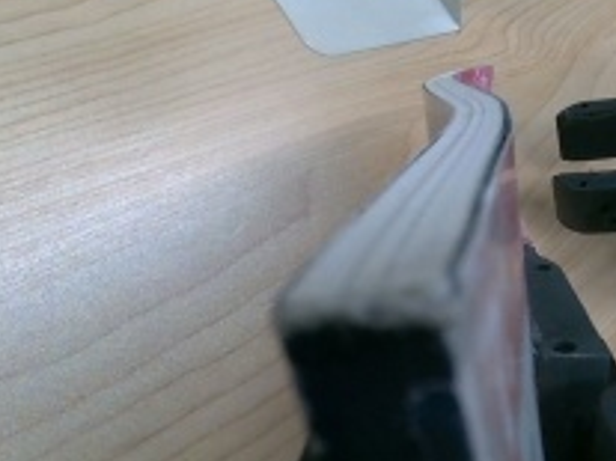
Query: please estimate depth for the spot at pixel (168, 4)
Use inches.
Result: Its depth is about 9.3 inches.
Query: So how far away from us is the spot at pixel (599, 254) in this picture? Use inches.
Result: 10.2 inches from the camera.
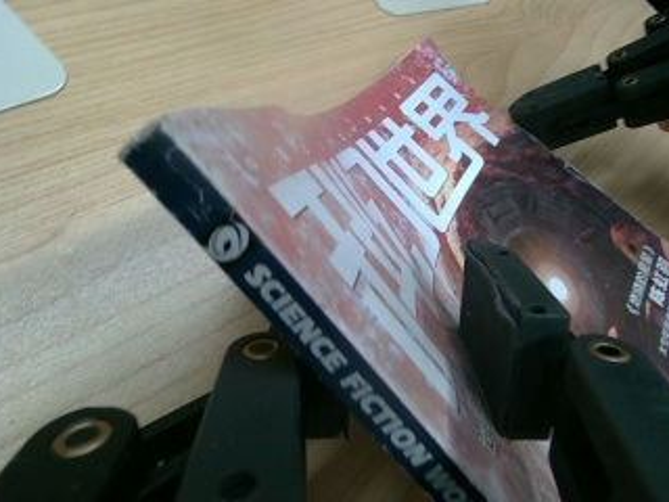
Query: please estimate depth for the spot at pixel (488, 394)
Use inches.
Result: Its depth is about 3.4 inches.
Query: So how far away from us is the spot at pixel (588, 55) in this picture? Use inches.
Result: 10.8 inches from the camera.
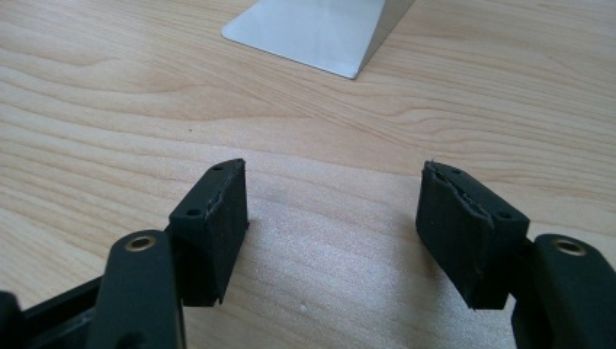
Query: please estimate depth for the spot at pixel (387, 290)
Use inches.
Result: Its depth is about 3.7 inches.
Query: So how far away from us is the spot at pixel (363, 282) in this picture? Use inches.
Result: 3.8 inches from the camera.
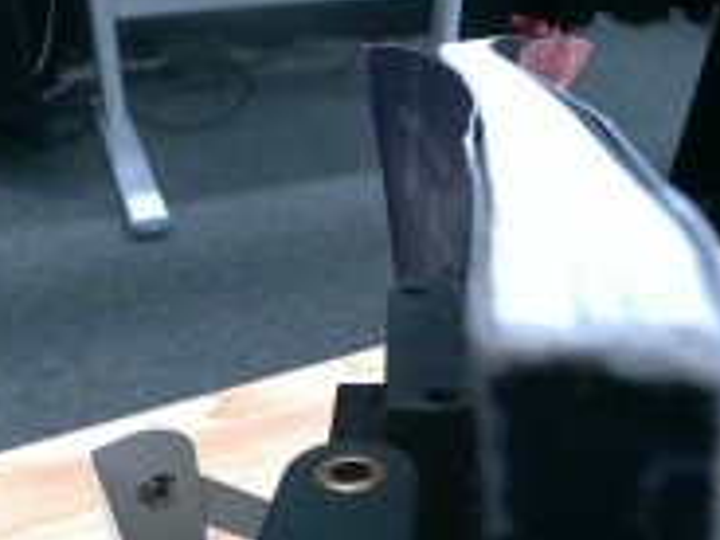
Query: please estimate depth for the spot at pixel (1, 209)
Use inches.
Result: Its depth is about 62.5 inches.
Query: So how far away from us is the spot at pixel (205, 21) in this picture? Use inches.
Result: 83.6 inches from the camera.
